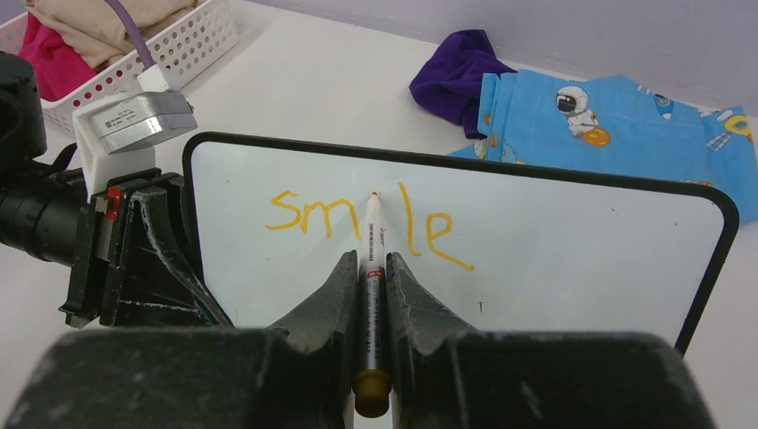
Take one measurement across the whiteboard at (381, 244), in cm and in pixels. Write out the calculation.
Real size ≈ 29.5 cm
Endpoints: (196, 226), (715, 279)
Apparent size = √((715 − 196)² + (279 − 226)²) = 522 px
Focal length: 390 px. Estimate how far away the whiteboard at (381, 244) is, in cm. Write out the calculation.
Distance from the camera = focal length × real size / apparent size = 390 × 29.5 / 522 = 22.0 cm
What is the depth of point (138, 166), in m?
0.26
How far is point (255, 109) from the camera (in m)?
0.52
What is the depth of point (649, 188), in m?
0.18
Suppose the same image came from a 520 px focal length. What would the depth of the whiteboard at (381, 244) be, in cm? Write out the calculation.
Distance from the camera = focal length × real size / apparent size = 520 × 29.5 / 522 = 29.4 cm
